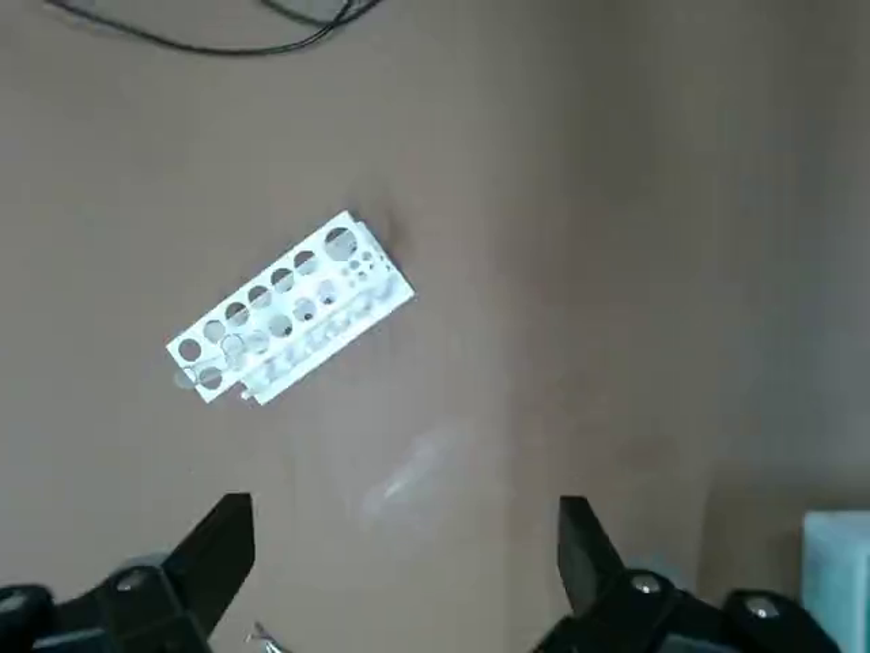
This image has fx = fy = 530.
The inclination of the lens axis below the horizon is 84 deg.
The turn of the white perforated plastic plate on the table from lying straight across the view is 36 deg.
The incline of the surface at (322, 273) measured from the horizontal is 1 deg.
